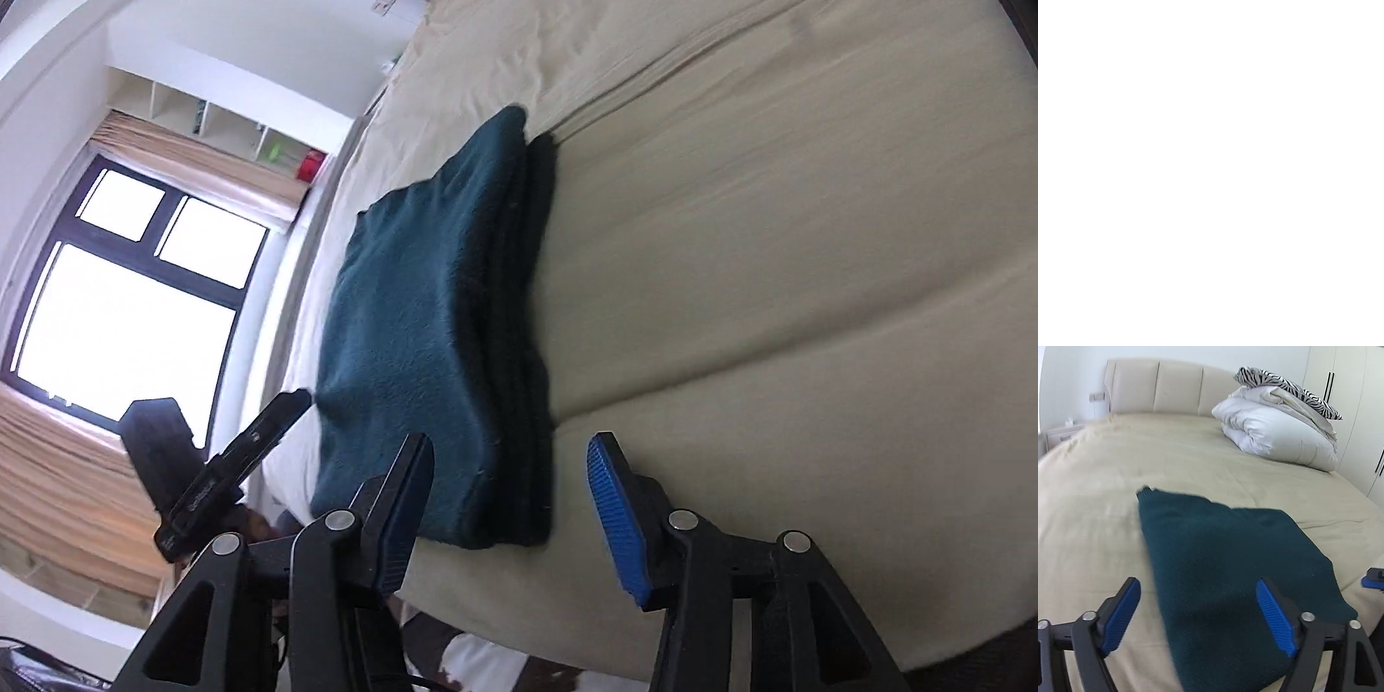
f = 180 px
<question>does the beige bed at [1078, 517] sit further than 50 cm away from the lens
Reply YES or NO.</question>
<answer>NO</answer>
<question>I'd like the distance from the camera to the headboard at [1161, 388]. Report lengths in cm.</question>
<answer>132.0 cm</answer>
<question>How far does the camera sit from the spot at [1155, 612], in cm?</question>
<answer>15.2 cm</answer>
<question>Which is nearer in depth, the spot at [1231, 441] or the spot at [1178, 441]?</question>
<answer>the spot at [1178, 441]</answer>
<question>How much distance separates the camera from the spot at [1187, 525], in cm?</question>
<answer>22.6 cm</answer>
